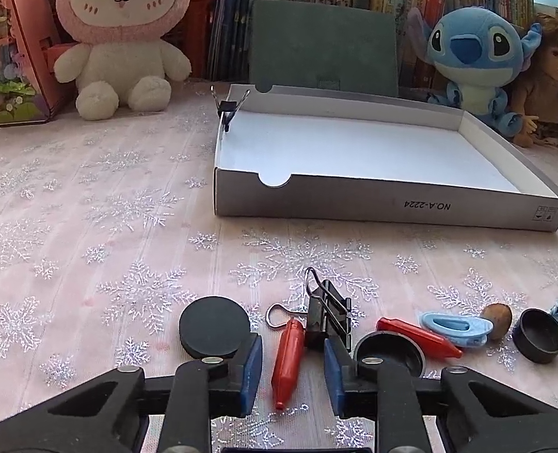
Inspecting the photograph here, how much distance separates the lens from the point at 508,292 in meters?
0.214

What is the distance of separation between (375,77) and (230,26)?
0.737 feet

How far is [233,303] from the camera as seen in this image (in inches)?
7.14

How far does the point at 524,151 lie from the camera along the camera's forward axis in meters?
0.460

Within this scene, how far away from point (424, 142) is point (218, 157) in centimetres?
26.0

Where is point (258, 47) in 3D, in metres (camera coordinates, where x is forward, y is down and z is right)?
(0.487, -0.245, -0.029)

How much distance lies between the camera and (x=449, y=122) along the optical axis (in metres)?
0.454

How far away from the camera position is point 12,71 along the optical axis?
14.23 inches

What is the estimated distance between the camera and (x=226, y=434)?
0.134m

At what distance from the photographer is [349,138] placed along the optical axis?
15.37 inches

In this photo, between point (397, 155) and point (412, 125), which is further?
point (412, 125)

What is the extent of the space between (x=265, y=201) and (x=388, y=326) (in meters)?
0.115

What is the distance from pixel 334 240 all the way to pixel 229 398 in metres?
0.163

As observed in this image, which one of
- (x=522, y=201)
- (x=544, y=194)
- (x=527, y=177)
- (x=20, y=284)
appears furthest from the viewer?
(x=527, y=177)

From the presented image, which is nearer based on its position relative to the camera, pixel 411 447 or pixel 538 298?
pixel 411 447

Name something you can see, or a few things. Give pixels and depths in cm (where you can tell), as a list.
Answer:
- grey box (402, 207): 25.7 cm
- black cap (391, 354)
- black binder clip (325, 310): 17.4 cm
- snowflake tablecloth (93, 246): 21.6 cm

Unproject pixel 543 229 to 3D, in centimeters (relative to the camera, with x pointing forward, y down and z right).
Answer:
(28.0, -0.1, 23.1)

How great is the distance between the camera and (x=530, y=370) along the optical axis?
16.4cm
